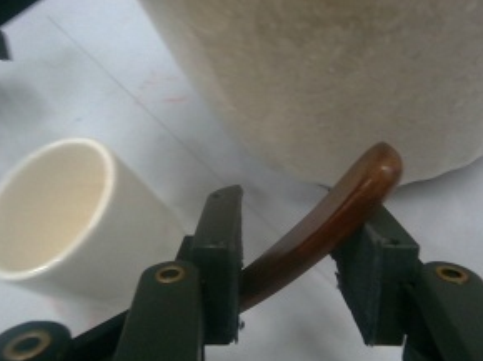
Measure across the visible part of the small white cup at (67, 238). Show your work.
Physical size ≈ 5.6 cm
Edges: (21, 285), (132, 174)
Apparent size = √((132 - 21)² + (285 - 174)²) = 157 px
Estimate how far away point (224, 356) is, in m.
0.16
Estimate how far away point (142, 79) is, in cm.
28.3
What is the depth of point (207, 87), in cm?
13.4
